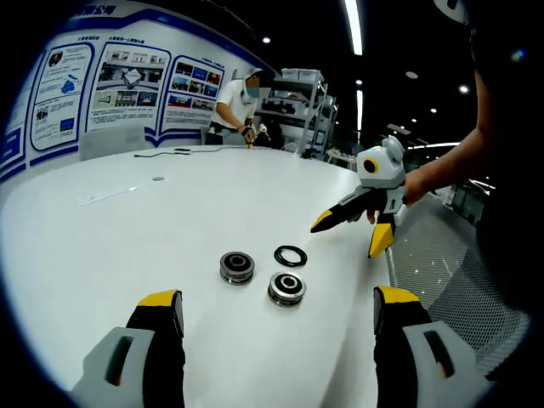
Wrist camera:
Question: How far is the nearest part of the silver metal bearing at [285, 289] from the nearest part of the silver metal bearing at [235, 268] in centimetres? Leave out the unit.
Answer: 2.3

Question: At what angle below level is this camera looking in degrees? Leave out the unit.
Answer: 22

